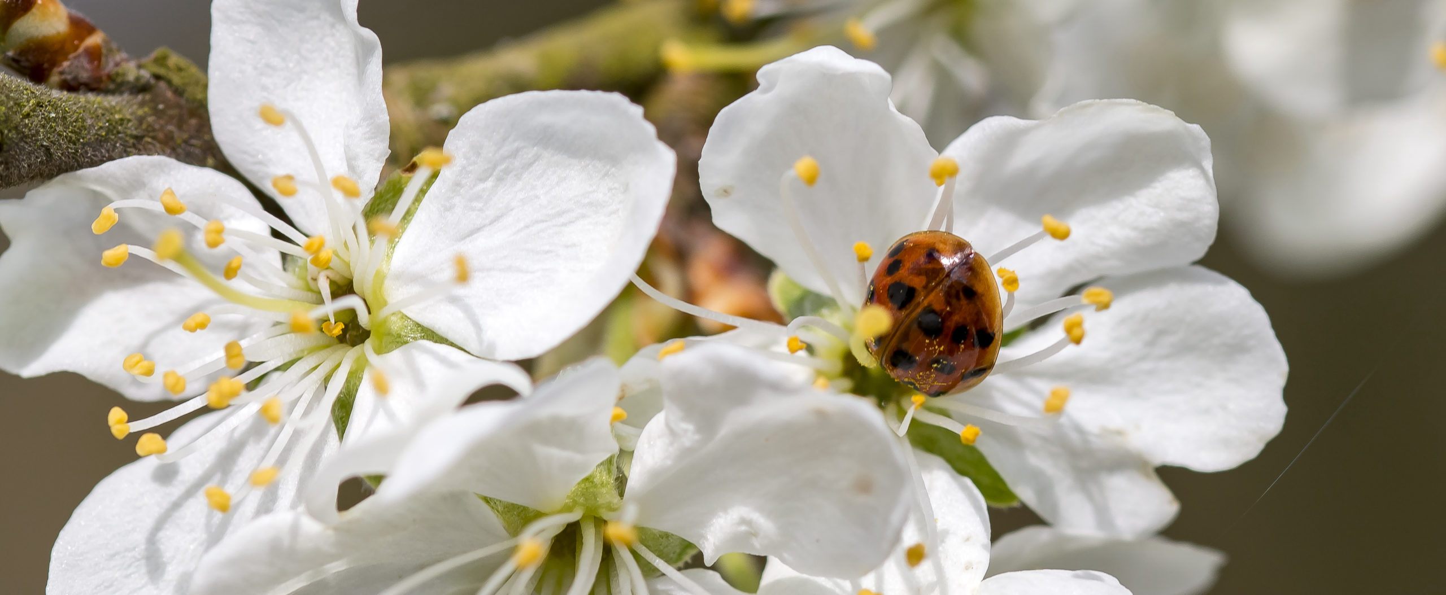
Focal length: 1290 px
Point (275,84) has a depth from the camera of 0.04 m.
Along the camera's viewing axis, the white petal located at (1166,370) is 0.05 m out.
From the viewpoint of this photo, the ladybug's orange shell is 0.04 m away.
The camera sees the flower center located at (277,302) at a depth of 0.04 m.
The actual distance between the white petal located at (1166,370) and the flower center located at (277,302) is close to 0.03 m.
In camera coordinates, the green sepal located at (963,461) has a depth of 0.05 m.
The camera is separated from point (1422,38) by 0.06 m.
